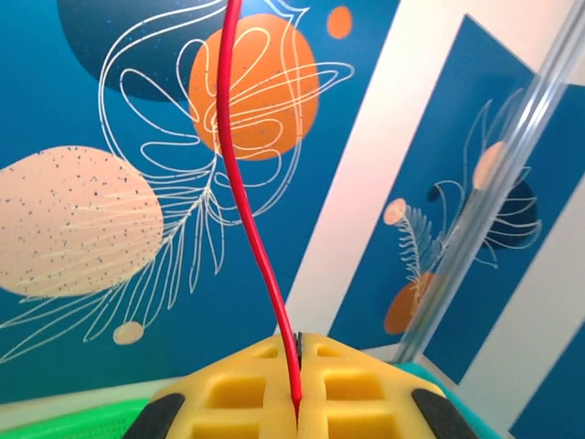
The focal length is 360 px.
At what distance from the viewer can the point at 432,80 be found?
0.530 metres

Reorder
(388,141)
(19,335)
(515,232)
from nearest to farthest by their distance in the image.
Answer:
(19,335) < (388,141) < (515,232)

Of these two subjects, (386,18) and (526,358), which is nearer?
(386,18)

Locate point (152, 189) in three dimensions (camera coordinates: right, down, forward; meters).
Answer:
(-0.152, -0.032, 0.387)

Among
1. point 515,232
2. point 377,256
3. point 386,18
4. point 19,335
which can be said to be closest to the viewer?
point 19,335

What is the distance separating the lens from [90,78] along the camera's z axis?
316 mm

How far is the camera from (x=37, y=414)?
42.9 cm

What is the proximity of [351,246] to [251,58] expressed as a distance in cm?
33.4

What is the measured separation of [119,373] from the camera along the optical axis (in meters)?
0.466

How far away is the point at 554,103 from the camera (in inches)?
25.94

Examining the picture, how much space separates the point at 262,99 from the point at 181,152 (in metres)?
0.109

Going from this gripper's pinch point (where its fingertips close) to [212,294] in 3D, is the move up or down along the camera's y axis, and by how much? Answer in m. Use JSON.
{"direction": "down", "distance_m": 0.068}

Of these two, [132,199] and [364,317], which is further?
[364,317]

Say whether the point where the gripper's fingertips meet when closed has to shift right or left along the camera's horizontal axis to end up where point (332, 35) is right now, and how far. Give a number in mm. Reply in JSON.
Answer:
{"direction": "right", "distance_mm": 44}

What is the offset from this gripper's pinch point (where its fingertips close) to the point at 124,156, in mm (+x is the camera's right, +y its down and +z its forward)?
(-170, -97, 265)

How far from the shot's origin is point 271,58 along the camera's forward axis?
0.393 metres

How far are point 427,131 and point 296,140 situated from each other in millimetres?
243

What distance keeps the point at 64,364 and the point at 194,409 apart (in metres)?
0.463

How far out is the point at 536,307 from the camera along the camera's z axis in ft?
2.143

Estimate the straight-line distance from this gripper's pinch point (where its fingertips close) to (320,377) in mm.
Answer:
25

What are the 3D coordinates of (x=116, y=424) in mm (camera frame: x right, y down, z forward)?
(-233, 272, 470)

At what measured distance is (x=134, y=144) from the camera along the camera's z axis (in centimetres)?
35.9

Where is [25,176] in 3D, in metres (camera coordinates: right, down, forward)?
(-0.242, -0.039, 0.321)

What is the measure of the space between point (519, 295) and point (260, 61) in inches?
24.90

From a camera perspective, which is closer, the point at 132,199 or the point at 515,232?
the point at 132,199

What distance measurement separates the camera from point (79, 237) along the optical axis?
0.368m

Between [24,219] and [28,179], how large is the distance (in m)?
0.040
